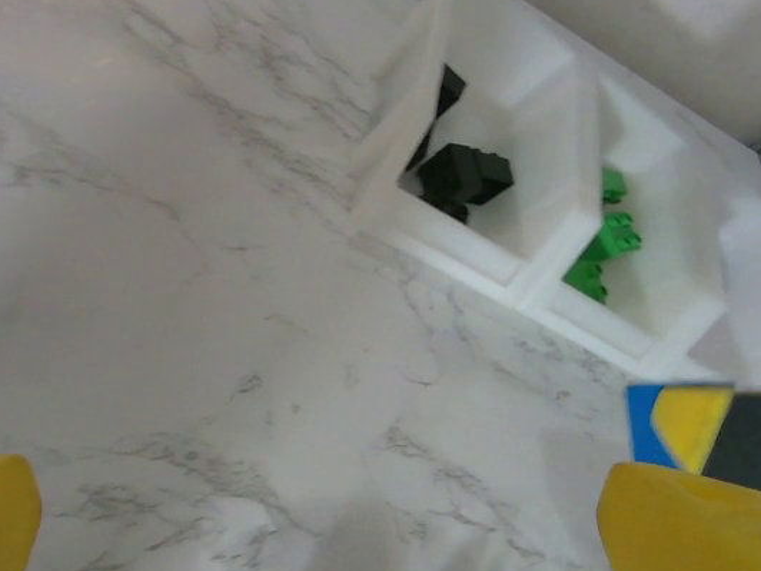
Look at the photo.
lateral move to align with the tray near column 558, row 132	5.9 inches to the right
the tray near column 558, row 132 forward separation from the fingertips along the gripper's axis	11.9 inches
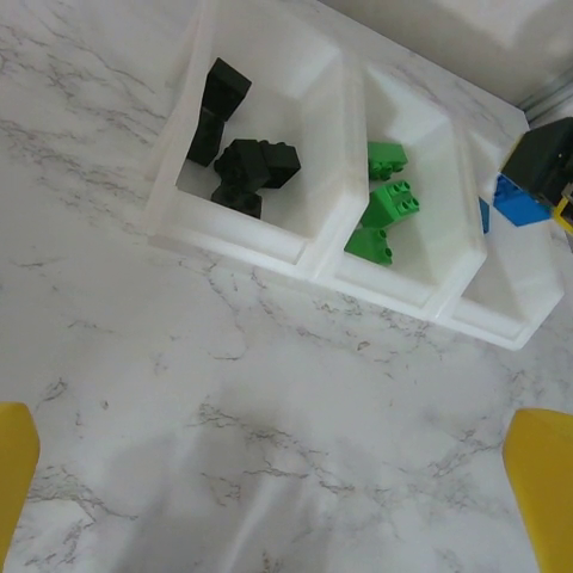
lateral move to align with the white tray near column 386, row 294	3.4 inches to the right
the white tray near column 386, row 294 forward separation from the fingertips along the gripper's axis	9.3 inches
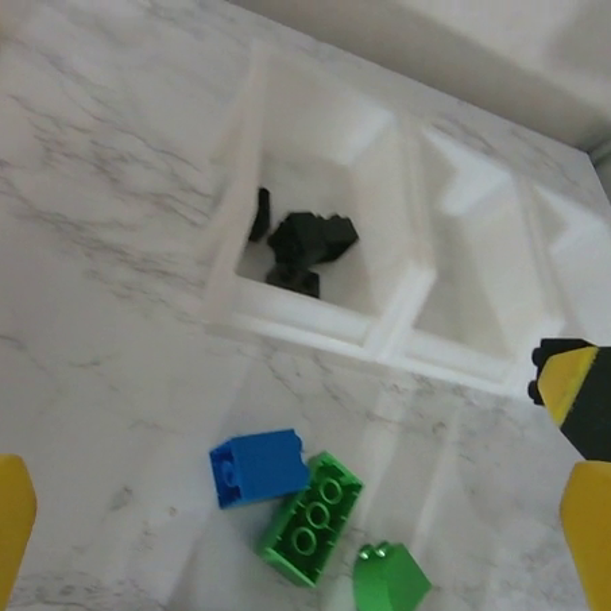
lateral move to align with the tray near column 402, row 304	2.5 inches to the right
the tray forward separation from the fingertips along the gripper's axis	8.7 inches
